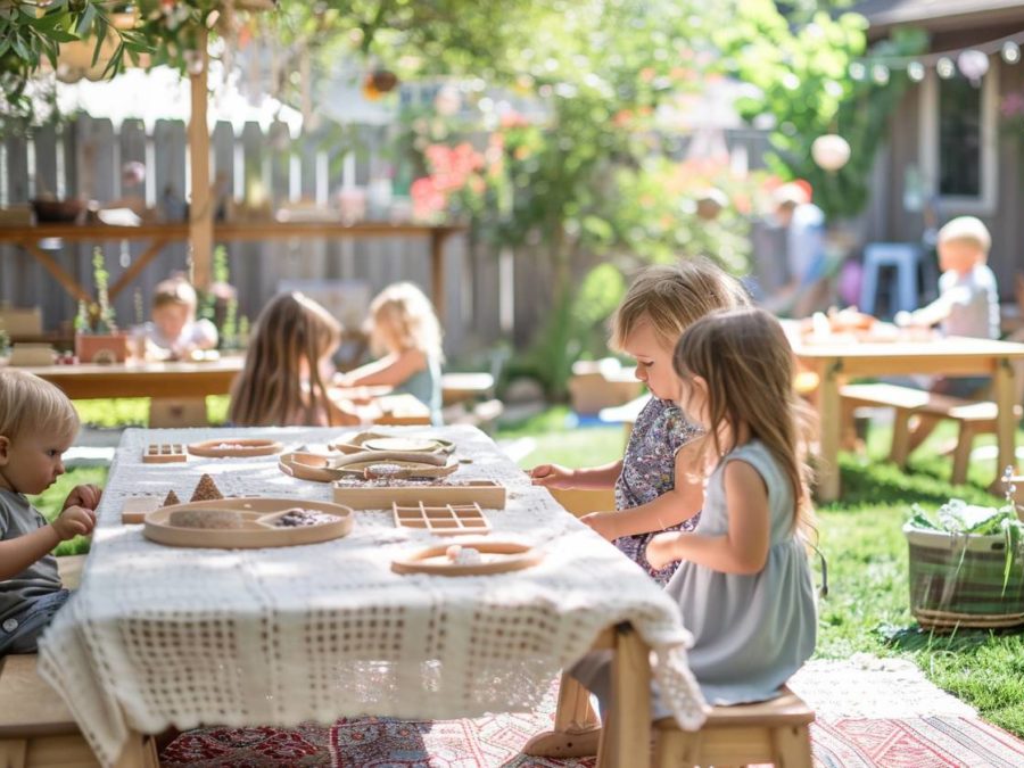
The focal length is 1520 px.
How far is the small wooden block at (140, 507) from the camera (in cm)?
321.7
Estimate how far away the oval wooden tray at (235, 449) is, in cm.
416.0
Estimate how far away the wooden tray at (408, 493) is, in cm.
342.4
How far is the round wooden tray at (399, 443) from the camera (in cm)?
412.5
